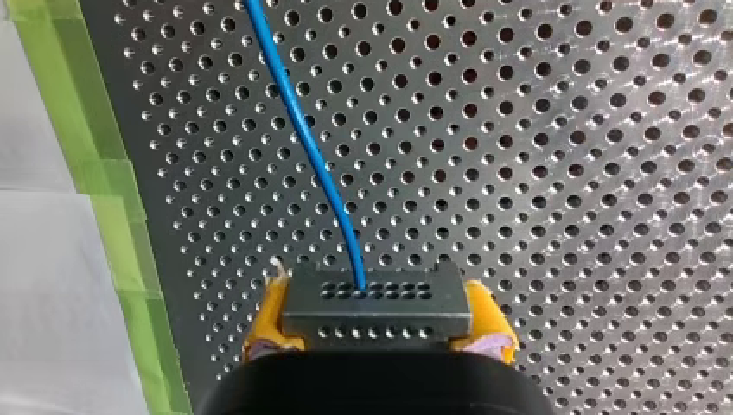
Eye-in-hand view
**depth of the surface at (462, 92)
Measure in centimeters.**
About 30.4 centimeters from the camera.

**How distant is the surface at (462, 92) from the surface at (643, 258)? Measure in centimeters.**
It's about 15.6 centimeters.

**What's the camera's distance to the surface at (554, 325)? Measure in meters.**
Looks like 0.363 meters.

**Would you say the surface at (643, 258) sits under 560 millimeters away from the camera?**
Yes.

